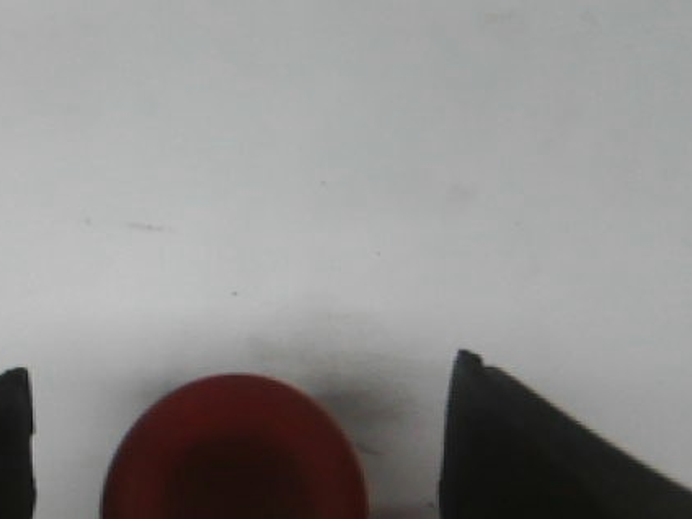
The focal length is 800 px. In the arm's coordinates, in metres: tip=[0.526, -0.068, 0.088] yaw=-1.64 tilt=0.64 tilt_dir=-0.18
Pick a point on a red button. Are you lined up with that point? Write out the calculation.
Red button: at (234, 496)
Where the gripper would land if lowered vertically: (234, 468)
Offset right in the image ≈ -0.001 m
Offset up in the image ≈ -0.004 m
Image right, in the arm's axes = (cos(yaw), sin(yaw)) = (cos(-1.64), sin(-1.64)) = (-0.069, -0.998)
Image up, in the arm's axes = (-sin(yaw), cos(yaw)) = (0.998, -0.069)
Move = offset right · image right + offset up · image up = -0.001 · (-0.069, -0.998) + (-0.004) · (0.998, -0.069) = (-0.004, 0.001) m
Target = tip + move = (0.526, -0.068) + (-0.004, 0.001) = (0.522, -0.067) m
Distance to move = √((-0.004)² + 0.001²) = 0.004 m
Lined up (within 0.02 m)? 0.004 < 0.02, so yes
